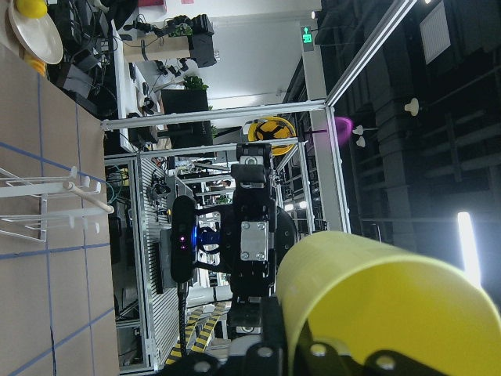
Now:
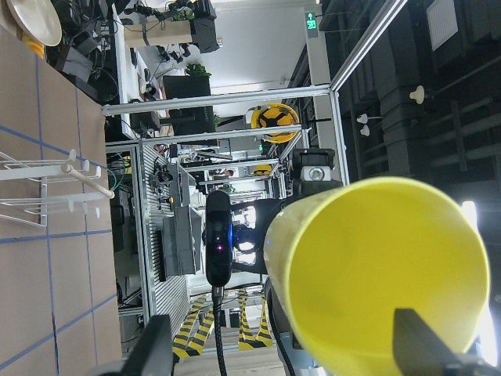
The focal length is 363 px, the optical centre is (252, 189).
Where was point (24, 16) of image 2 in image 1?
[26, 35]
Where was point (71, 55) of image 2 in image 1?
[72, 72]
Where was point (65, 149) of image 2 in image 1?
[65, 164]
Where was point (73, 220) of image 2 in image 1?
[73, 235]
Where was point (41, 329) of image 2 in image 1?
[40, 344]
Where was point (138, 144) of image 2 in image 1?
[135, 157]
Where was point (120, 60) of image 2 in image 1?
[120, 75]
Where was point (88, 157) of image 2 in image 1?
[87, 171]
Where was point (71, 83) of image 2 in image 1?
[72, 99]
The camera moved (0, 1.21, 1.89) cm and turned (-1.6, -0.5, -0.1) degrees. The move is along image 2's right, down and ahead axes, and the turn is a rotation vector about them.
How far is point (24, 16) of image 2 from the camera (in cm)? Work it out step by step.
Same point in image 1: (26, 35)
Lens distortion: small
Corrected for the turn = (26, 35) rotated by (1.6, 0.5, 0.1) degrees = (28, 23)
Disparity in y = 23 − 16 = 7 px, too small to triangulate
Depth by eye ≈ 98.1 cm
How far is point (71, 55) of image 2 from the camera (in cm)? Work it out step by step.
Same point in image 1: (72, 72)
Lens distortion: small
Corrected for the turn = (72, 72) rotated by (1.6, 0.5, 0.1) degrees = (74, 61)
Disparity in y = 61 − 55 = 6 px, too small to triangulate
Depth by eye ≈ 117.3 cm
